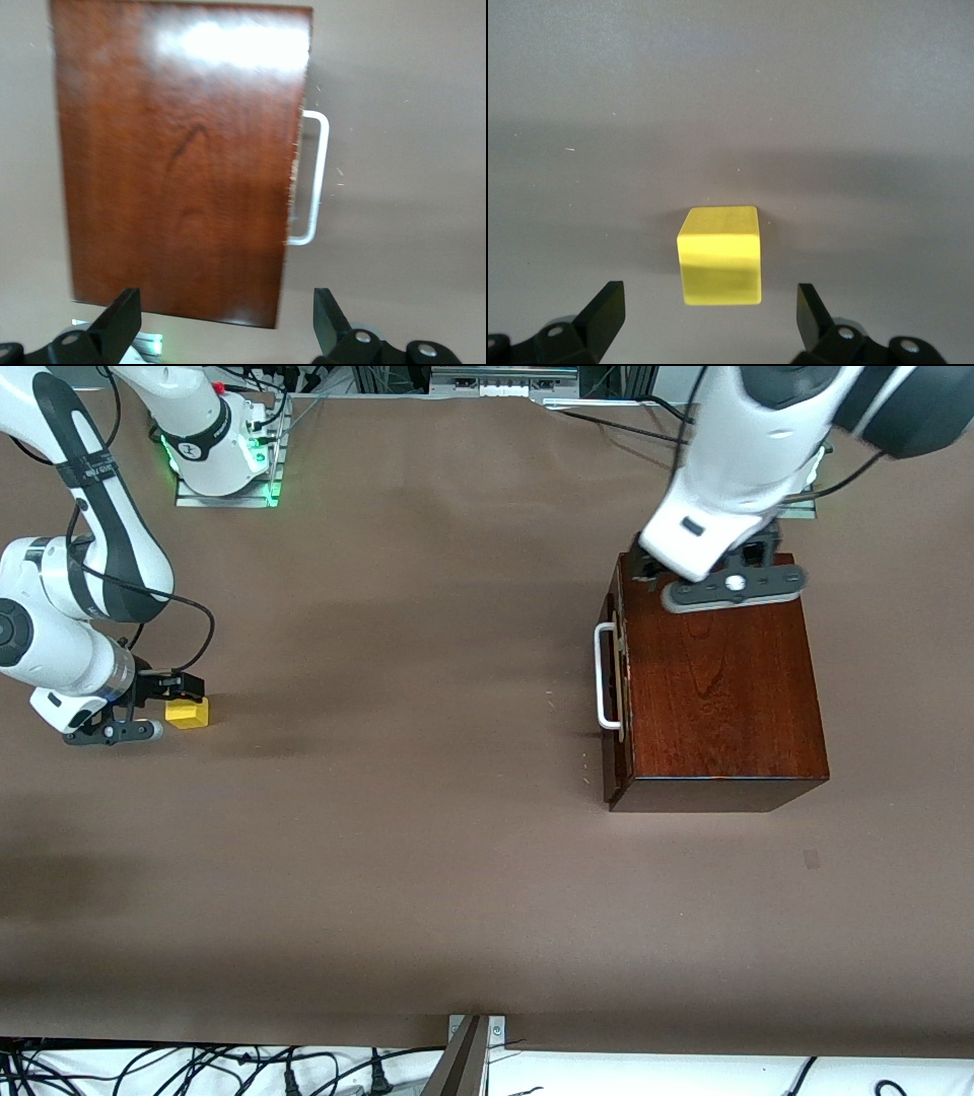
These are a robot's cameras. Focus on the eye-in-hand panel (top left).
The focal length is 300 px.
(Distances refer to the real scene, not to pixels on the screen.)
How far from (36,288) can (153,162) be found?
0.534 metres

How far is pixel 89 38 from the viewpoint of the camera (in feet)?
0.949

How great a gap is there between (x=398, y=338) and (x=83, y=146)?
62.6cm

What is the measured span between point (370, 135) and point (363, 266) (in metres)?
0.235

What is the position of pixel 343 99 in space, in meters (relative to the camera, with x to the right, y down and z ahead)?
(0.157, -0.139, 0.472)

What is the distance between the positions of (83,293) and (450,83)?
60.0 centimetres

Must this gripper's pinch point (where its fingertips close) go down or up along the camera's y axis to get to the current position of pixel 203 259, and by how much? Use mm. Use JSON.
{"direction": "down", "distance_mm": 22}

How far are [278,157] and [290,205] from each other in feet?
0.170

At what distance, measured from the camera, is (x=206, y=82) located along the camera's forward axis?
0.940 ft

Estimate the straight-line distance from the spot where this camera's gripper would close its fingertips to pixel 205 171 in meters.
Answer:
0.166

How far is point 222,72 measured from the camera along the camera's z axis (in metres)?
0.283

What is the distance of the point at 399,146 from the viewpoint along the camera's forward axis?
48.0cm

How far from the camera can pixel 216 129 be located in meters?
0.296

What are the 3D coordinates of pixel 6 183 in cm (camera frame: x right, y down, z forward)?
(-47.2, -0.3, 57.6)

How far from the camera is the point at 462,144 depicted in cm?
46.8

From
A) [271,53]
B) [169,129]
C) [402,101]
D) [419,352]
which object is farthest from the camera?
[402,101]

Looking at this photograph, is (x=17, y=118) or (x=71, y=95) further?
(x=17, y=118)

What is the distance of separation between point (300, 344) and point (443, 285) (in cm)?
28.9

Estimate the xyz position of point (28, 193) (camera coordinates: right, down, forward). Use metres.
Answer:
(-0.428, 0.015, 0.576)

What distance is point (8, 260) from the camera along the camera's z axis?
618 millimetres

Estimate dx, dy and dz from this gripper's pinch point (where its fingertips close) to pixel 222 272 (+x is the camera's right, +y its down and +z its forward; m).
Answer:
(-0.016, 0.037, 0.169)

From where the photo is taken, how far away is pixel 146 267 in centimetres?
34.3

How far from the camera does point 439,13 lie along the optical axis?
0.430 metres

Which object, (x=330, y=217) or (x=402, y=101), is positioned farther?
(x=330, y=217)

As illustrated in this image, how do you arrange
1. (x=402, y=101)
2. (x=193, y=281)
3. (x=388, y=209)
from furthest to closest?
(x=388, y=209) > (x=402, y=101) > (x=193, y=281)

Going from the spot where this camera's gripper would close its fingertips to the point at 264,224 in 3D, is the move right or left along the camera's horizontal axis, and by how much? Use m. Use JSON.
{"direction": "right", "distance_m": 0.031}

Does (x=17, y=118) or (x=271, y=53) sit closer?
(x=271, y=53)
